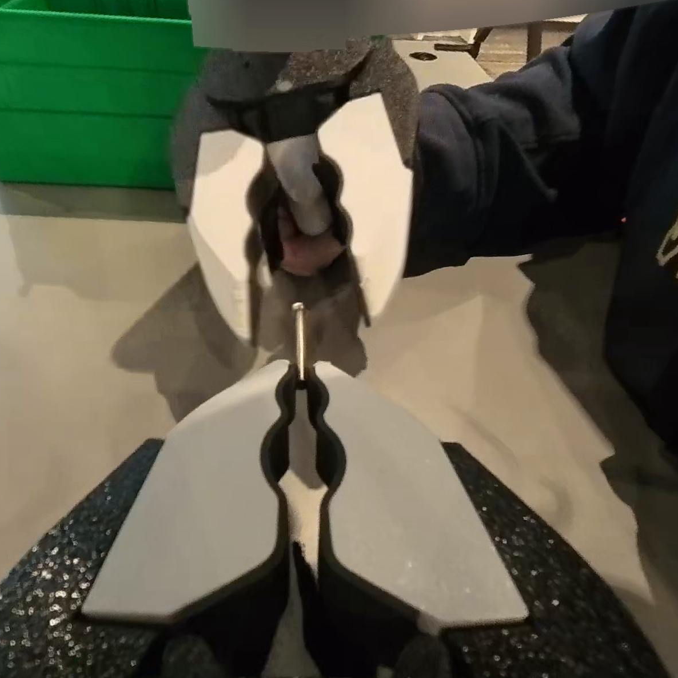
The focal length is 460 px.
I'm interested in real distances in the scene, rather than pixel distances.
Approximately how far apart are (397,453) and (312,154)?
161 millimetres

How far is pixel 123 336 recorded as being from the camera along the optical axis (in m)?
0.232

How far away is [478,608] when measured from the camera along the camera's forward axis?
0.204 feet

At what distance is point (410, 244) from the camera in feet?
1.006

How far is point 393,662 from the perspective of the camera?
0.066m

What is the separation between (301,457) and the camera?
0.628ft

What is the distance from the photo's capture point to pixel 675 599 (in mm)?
164

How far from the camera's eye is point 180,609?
2.27 inches

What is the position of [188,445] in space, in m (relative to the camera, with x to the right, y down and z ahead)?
(-0.031, 0.022, 0.090)

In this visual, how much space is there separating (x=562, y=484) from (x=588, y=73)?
253 mm

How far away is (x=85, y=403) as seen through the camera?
199mm

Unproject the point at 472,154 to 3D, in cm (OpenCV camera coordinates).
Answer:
(7.7, -10.7, 30.2)

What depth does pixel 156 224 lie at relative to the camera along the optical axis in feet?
1.026

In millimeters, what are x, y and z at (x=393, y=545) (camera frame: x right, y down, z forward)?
(8, 34, 71)
